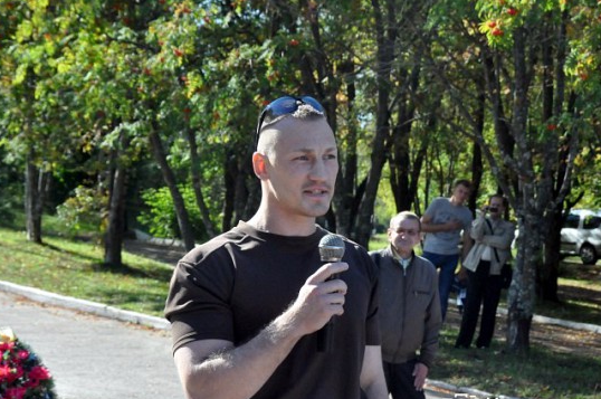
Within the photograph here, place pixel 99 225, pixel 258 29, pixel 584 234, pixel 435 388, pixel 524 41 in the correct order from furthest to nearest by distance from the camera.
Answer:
pixel 584 234 → pixel 99 225 → pixel 258 29 → pixel 524 41 → pixel 435 388

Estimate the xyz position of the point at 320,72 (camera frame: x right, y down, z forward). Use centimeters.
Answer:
(28, -179, 1579)

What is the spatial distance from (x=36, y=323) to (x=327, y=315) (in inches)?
518

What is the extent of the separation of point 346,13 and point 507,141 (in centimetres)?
312

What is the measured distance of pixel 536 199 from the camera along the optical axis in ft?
44.6

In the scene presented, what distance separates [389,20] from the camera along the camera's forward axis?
14.9 m

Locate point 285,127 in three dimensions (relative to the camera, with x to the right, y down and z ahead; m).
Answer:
(-0.04, -0.20, 3.17)

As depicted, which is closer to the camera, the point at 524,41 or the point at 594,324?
the point at 524,41

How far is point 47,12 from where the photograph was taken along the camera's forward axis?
18494 millimetres

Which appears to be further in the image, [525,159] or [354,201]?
[354,201]

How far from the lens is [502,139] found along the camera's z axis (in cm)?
1438

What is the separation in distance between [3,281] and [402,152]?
9.00m

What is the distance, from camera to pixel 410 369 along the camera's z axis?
7288 mm

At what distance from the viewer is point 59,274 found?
2139 cm

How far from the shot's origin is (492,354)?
13.3 m

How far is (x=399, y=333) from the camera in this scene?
7.31m

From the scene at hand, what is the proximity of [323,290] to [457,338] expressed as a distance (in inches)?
476

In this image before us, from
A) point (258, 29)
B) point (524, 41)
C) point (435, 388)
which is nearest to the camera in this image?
point (435, 388)

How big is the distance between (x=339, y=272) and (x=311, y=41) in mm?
12325

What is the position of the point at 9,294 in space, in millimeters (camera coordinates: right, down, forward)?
(-4774, 1558, 18499)

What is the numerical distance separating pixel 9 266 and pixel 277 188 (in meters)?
19.5

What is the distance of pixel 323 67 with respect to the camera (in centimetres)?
1569

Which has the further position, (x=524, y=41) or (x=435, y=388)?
(x=524, y=41)
